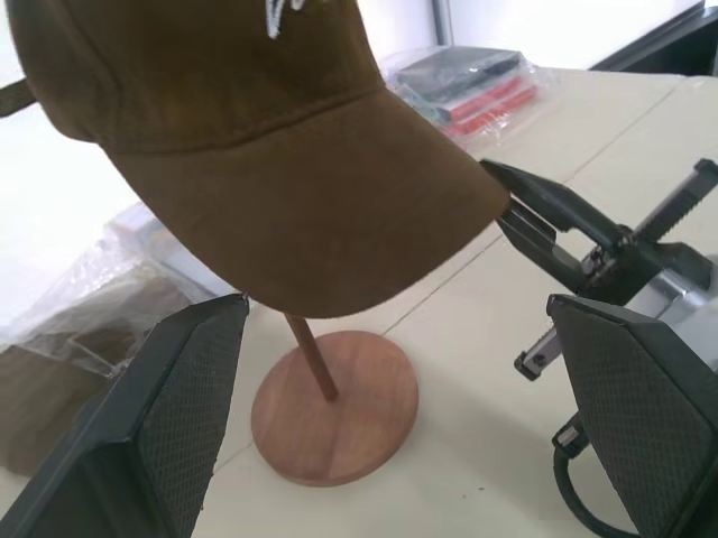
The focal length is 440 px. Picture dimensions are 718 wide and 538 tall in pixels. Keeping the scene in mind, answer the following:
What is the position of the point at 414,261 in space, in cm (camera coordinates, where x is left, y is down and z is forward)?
(-2.0, -0.4, 15.5)

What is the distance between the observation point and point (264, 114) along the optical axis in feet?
0.52

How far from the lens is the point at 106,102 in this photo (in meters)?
0.15

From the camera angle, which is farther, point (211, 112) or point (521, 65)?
point (521, 65)

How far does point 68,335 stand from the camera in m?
0.43

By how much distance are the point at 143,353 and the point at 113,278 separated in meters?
0.55

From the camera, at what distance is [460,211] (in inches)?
6.46

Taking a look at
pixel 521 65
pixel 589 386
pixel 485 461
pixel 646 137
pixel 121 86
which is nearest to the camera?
pixel 589 386

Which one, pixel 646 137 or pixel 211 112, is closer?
pixel 211 112

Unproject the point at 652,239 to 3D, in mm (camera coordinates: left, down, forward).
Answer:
(-127, -14, 187)

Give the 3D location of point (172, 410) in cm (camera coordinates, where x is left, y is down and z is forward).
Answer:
(2.7, 2.0, 6.5)

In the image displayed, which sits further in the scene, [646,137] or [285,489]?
[646,137]

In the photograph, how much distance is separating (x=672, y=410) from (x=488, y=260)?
391mm

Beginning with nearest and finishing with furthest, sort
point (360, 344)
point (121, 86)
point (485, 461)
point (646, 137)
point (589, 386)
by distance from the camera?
point (589, 386) → point (121, 86) → point (485, 461) → point (360, 344) → point (646, 137)

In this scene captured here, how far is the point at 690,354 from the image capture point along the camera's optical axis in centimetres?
6.7

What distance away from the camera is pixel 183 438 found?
0.07 meters

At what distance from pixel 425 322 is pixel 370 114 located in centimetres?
26.2

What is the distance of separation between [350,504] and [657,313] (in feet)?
0.74

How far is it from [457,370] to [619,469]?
28.5cm

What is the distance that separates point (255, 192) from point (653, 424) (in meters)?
0.13

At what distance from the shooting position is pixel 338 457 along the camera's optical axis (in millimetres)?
318

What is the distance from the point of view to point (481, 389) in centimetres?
33.7

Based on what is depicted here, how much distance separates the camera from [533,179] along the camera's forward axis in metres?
0.20
